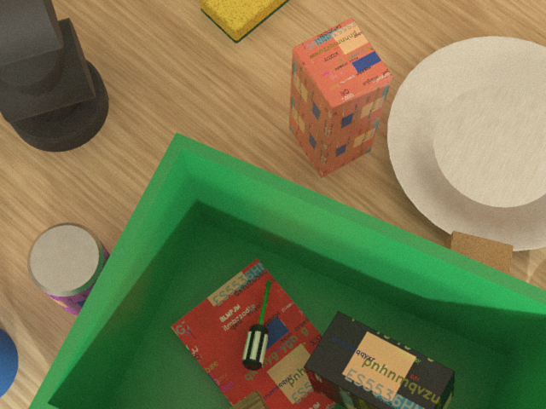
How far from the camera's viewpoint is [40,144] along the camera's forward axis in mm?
939

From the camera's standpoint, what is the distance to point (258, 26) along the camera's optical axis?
3.323 ft

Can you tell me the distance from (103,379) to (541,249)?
48.8cm

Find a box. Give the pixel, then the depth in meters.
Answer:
(375, 371), 0.771 meters

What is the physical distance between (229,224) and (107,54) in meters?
0.275

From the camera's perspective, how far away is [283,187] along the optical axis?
71.6 centimetres

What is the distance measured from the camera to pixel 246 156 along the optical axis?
961mm

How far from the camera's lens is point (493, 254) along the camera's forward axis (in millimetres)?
834

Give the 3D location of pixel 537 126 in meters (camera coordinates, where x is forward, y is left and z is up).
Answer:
(0.968, -0.304, 0.090)

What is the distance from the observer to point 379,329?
2.938 feet

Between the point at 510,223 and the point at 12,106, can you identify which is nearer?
the point at 12,106

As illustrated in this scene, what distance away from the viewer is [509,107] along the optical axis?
3.199 feet

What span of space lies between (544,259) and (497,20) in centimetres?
29.8

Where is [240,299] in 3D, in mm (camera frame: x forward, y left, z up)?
(893, 35, -101)

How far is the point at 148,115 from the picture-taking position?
97.6cm

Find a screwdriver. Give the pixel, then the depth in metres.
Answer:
[258, 336], 0.849 metres

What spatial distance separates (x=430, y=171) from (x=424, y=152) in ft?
0.077

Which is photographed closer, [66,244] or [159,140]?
[66,244]

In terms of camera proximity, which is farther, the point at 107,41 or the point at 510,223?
the point at 107,41
